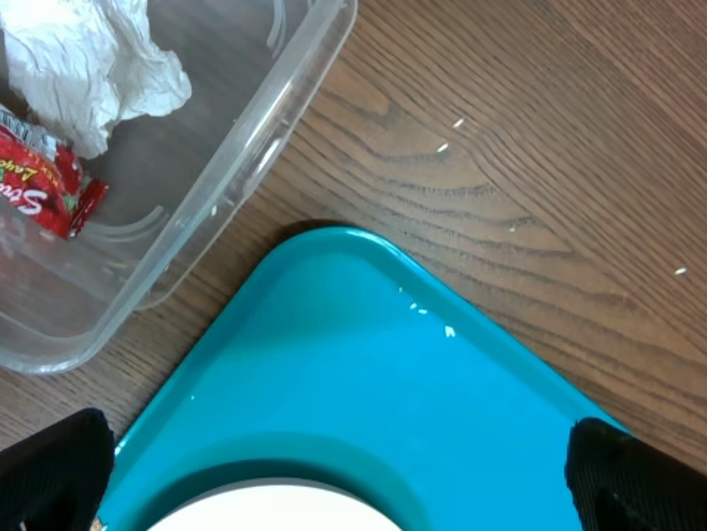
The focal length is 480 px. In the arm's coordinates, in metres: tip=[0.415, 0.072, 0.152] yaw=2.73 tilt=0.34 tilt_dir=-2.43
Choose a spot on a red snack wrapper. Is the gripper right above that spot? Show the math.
Red snack wrapper: at (5, 149)
Going straight down, the gripper lands at: (293, 288)
Offset right in the picture ~ -0.117 m
Offset up in the picture ~ 0.063 m
Picture right, in the arm's axes = (cos(yaw), sin(yaw)) = (cos(2.73), sin(2.73)) = (-0.916, 0.400)
Picture up, in the arm's axes = (-sin(yaw), cos(yaw)) = (-0.400, -0.916)
Move = offset right * picture right + offset up * picture up = -0.117 * (-0.916, 0.400) + 0.063 * (-0.400, -0.916) = (0.082, -0.105) m
Goal = tip + move = (0.415, 0.072) + (0.082, -0.105) = (0.497, -0.033) m
Distance to move = sqrt(0.082**2 + (-0.105)**2) = 0.133 m
Lined up (within 0.02 m)? 0.133 >= 0.02, so no
